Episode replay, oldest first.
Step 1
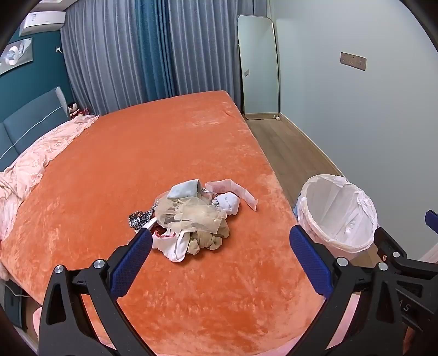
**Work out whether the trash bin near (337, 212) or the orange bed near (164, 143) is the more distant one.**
the orange bed

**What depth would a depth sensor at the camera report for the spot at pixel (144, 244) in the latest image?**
0.092 metres

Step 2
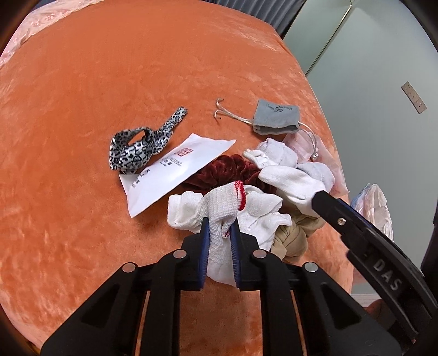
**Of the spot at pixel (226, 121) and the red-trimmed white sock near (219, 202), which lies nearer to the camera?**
the red-trimmed white sock near (219, 202)

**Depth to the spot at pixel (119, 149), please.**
0.122 metres

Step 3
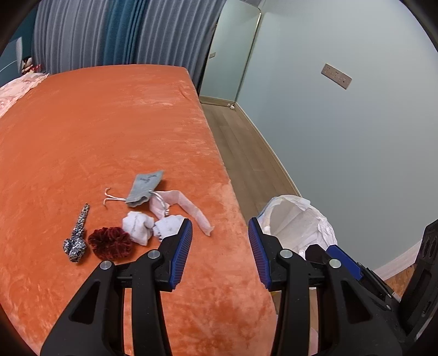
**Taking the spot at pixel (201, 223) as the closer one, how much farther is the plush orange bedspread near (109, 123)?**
0.154 metres

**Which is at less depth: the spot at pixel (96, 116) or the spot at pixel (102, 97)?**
the spot at pixel (96, 116)

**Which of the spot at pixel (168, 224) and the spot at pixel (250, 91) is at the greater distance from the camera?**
the spot at pixel (250, 91)

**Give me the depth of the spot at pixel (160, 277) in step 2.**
0.061 metres

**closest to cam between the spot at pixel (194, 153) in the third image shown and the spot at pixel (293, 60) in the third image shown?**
the spot at pixel (194, 153) in the third image shown

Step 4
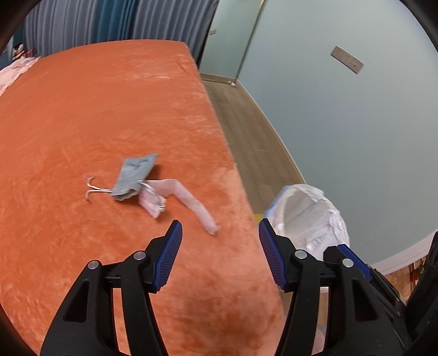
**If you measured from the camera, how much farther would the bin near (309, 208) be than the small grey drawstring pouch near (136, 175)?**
0.157 metres

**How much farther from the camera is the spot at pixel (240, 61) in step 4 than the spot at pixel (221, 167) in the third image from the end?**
1.520 metres

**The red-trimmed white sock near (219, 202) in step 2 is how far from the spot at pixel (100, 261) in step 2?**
0.123 metres

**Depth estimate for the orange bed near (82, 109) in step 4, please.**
0.328 metres

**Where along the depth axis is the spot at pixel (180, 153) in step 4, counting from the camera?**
0.345 metres

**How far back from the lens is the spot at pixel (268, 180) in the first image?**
0.490 metres

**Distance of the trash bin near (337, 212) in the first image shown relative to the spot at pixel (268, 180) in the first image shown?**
0.273 metres

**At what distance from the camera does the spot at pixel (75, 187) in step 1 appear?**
0.538 metres

